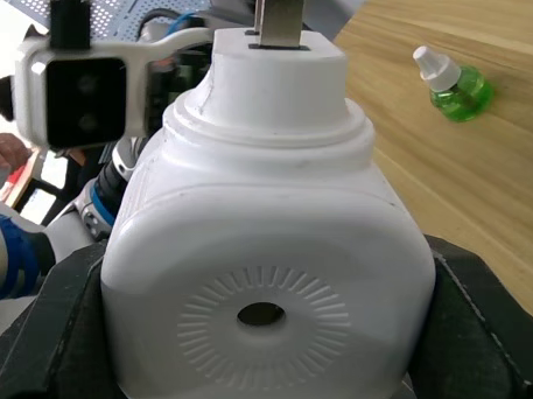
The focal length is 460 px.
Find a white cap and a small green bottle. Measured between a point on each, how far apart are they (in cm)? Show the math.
White cap: at (439, 71), depth ≈ 38.9 cm
Small green bottle: at (462, 92), depth ≈ 39.3 cm
Gap in the image plane ≈ 2.8 cm
Depth gap = 39.3 - 38.9 = 0.4 cm
Distance = √(gap in the image plane² + depth gap²) = √(2.8² + 0.4²) = 2.8 cm
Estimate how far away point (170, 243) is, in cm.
6.9
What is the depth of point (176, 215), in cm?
6.8
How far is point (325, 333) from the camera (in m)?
0.079
